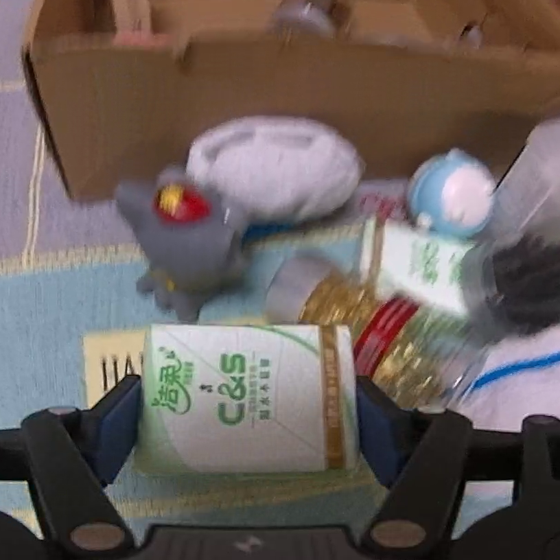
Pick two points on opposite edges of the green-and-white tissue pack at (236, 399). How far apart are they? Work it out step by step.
True span ≈ 5.7 cm
Endpoints: (143, 399), (355, 399)
Span in the image = 355 − 143 = 212 px
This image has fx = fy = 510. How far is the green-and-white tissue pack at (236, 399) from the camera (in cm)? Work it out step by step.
Depth = focal length × true span ÷ span in the image = 510 × 5.7 ÷ 212 = 13.7 cm
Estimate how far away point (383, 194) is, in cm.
29.1
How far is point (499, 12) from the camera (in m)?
0.296
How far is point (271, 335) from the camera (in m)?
0.140
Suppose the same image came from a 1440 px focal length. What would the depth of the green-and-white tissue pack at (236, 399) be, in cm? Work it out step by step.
Depth = focal length × true span ÷ span in the image = 1440 × 5.7 ÷ 212 = 38.7 cm
